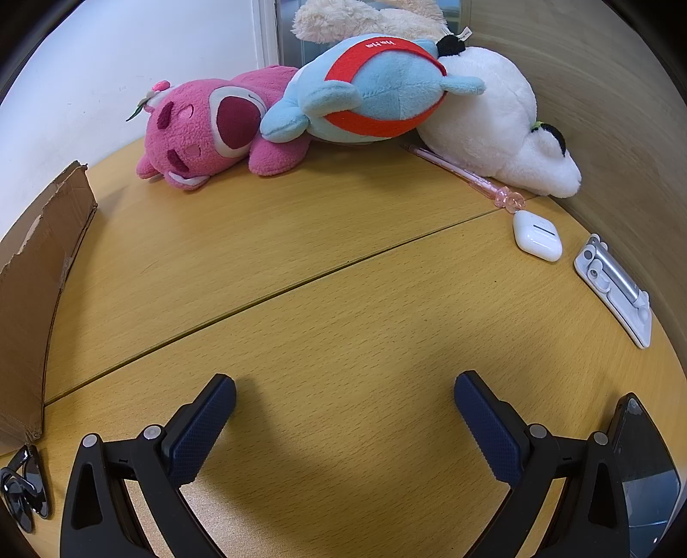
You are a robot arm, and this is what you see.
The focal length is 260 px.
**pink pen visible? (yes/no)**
Yes

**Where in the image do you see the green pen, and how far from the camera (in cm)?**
Not in view

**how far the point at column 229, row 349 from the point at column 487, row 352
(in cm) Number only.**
12.8

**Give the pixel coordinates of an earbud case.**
column 538, row 236

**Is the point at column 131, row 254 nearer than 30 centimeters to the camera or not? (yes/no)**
Yes

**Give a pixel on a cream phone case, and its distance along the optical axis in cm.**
Not in this picture

